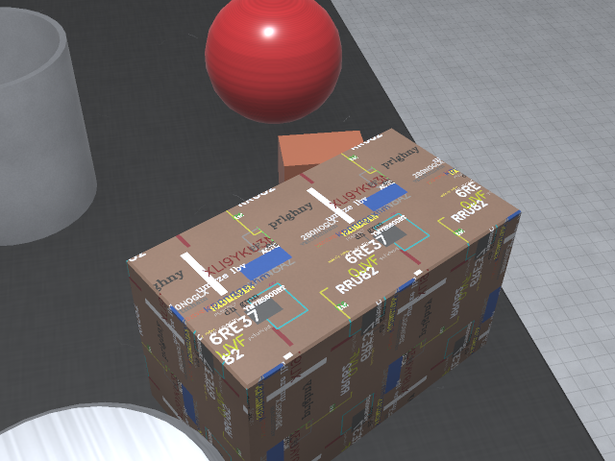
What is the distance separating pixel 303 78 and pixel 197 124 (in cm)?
7.9

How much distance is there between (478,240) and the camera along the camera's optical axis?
0.28 metres

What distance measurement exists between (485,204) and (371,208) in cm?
4.4

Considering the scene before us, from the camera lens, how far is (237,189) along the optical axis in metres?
0.42

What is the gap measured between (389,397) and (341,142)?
0.15 m

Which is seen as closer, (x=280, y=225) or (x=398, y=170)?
(x=280, y=225)

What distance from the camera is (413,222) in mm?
283

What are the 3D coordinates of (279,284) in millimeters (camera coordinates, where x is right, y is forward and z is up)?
(-9, 258, -18)

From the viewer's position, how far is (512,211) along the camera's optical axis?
0.29m

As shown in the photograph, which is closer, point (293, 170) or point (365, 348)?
point (365, 348)

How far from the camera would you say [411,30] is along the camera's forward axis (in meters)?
2.21

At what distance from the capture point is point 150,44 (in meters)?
0.54

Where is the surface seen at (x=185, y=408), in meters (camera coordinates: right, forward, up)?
(-0.045, 0.287, -0.066)

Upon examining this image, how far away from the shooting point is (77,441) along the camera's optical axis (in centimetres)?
17.7

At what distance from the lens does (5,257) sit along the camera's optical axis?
14.84 inches

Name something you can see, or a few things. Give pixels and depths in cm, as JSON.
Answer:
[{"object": "box", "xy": [322, 301], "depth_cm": 25.3}]

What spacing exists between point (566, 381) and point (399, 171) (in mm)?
1109

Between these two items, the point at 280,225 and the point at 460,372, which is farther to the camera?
the point at 460,372
